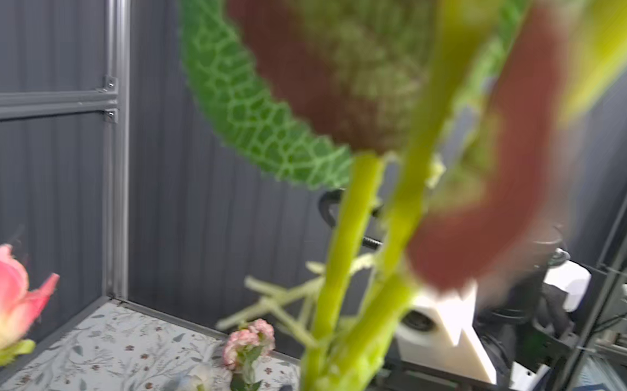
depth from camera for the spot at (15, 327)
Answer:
20.8 centimetres
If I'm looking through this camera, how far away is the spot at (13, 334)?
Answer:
20.8 centimetres
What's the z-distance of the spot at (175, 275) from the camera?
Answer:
89.9 centimetres
